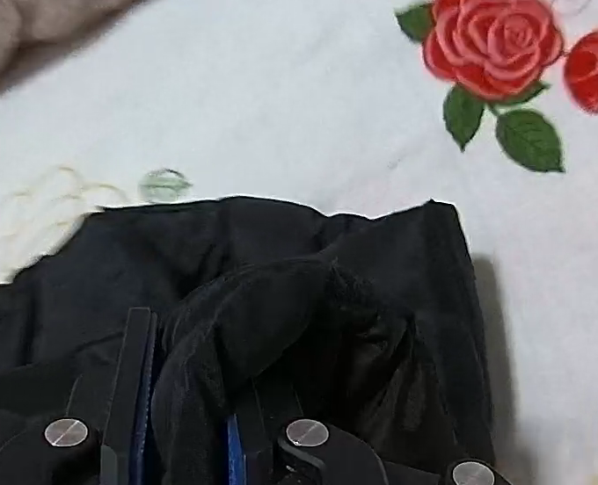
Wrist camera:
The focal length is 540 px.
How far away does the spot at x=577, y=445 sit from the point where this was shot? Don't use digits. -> twenty-one centimetres
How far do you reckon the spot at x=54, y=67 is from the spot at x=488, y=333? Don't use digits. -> forty-seven centimetres
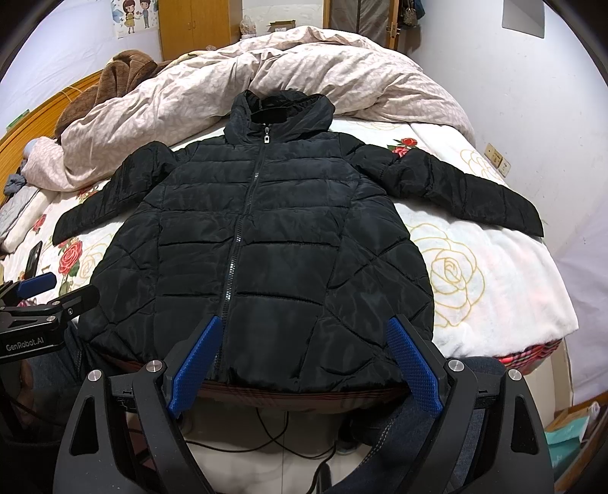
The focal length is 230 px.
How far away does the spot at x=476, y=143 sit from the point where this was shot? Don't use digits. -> one hundred twelve centimetres
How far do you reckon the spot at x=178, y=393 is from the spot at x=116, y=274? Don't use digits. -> thirty-one centimetres
